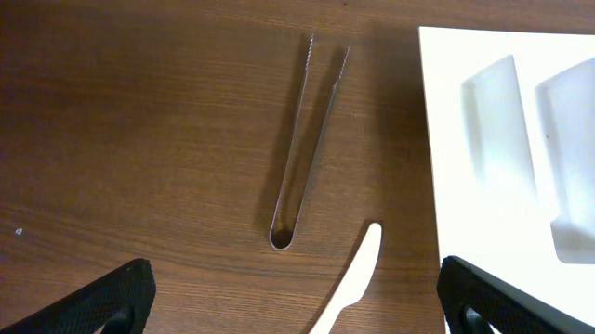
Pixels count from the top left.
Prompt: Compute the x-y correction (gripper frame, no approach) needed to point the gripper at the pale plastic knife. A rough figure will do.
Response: 47 millimeters right, 149 millimeters down

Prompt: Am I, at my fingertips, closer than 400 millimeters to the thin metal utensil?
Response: yes

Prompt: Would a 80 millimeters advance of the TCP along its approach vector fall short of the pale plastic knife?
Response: yes

